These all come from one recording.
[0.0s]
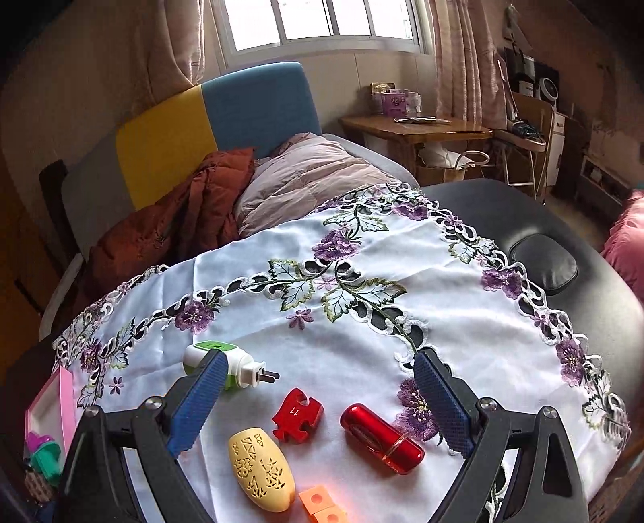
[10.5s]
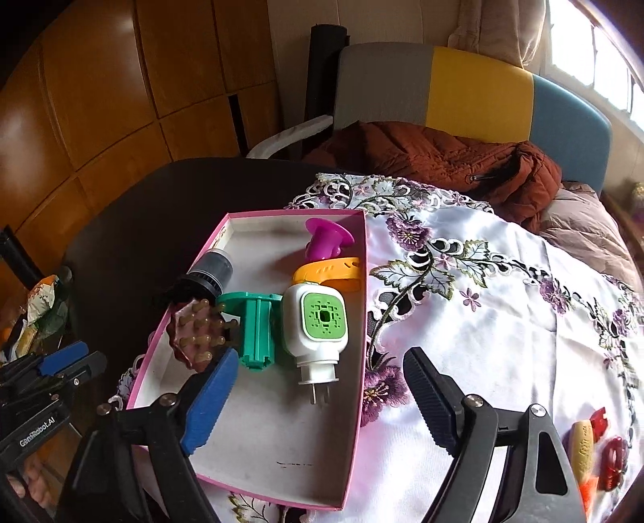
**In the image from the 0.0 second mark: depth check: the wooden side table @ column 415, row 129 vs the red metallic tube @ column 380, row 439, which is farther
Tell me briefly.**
The wooden side table, I'd say.

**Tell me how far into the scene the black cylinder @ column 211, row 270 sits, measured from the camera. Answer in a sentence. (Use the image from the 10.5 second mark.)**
That's 0.224 m.

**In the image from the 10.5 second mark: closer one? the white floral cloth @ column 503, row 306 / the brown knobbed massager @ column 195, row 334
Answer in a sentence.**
Pretty sure it's the brown knobbed massager.

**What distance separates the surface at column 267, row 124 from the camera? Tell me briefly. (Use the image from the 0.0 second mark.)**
Estimated at 0.718 m.

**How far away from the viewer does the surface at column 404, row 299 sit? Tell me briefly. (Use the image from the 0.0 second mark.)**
0.260 m from the camera.

